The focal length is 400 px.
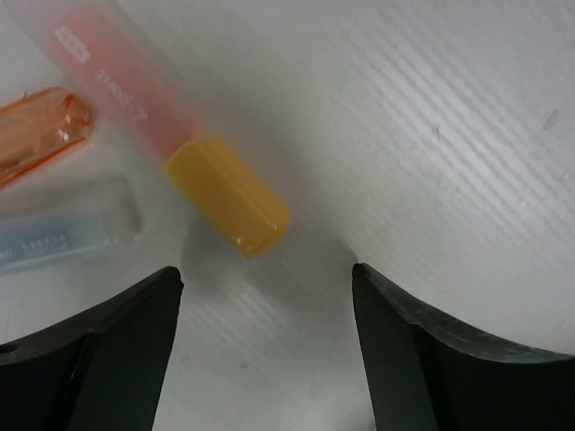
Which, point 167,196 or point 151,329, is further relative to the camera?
point 167,196

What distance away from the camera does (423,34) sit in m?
0.130

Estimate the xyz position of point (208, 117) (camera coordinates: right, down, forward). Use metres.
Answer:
(-0.028, -0.034, 0.141)

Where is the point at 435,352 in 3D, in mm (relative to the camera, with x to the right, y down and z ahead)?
(27, 25, 72)

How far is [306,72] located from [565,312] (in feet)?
0.426

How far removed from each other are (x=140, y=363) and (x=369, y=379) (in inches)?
2.68

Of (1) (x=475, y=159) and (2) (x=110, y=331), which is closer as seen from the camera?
(2) (x=110, y=331)

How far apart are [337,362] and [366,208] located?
6.5 centimetres

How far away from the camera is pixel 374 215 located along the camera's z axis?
14.5cm

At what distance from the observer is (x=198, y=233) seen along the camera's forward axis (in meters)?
0.152

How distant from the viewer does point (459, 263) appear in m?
0.148

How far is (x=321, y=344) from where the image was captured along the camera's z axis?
160 mm

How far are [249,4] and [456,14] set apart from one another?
0.066 m

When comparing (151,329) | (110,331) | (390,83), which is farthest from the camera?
(390,83)

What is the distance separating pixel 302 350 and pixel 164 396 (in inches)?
2.57

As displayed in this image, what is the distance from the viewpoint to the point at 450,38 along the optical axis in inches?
5.10

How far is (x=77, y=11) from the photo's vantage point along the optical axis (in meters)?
0.135

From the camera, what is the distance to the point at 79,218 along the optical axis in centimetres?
15.2

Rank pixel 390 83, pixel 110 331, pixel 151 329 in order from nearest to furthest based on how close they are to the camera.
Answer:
pixel 110 331
pixel 151 329
pixel 390 83

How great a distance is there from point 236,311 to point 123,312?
6.7 cm

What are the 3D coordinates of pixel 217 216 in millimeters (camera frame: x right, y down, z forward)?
(-25, 0, 140)

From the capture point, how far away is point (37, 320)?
16.6 centimetres

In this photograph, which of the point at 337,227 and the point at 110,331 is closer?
the point at 110,331
